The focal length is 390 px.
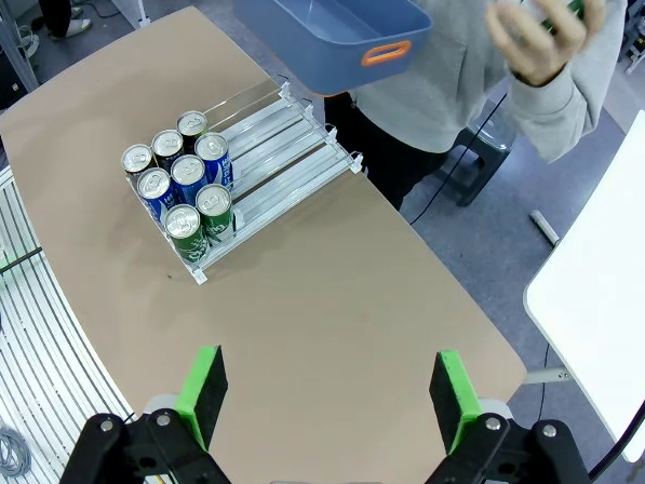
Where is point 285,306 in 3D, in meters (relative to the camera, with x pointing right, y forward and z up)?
(-0.061, 0.642, -0.107)

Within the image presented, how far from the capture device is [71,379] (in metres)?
0.65

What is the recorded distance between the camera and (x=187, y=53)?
804 mm

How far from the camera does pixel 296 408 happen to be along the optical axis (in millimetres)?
587

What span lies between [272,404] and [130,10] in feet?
7.20

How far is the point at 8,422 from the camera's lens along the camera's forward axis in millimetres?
580

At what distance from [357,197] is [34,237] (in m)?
0.73

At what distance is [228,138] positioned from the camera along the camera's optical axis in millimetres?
730

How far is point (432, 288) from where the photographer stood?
2.269ft

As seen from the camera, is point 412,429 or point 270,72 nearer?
point 412,429

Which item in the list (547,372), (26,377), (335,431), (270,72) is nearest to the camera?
(335,431)

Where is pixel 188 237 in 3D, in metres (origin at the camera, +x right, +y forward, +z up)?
(-0.186, 0.520, 0.007)

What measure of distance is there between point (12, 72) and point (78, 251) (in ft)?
5.03

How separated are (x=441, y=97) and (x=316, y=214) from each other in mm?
309

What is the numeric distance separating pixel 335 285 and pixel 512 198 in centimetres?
160.7

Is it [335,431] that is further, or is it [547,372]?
[547,372]

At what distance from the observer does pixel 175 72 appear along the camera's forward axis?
2.558 ft

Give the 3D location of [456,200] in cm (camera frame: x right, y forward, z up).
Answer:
(65.8, 183.0, 20.6)

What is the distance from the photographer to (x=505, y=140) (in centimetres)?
147.1

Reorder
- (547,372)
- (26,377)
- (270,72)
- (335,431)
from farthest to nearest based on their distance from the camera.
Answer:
(270,72)
(547,372)
(26,377)
(335,431)

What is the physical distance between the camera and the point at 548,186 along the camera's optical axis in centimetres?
197.1

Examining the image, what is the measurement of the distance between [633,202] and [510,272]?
90.5cm

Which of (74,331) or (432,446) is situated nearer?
(432,446)
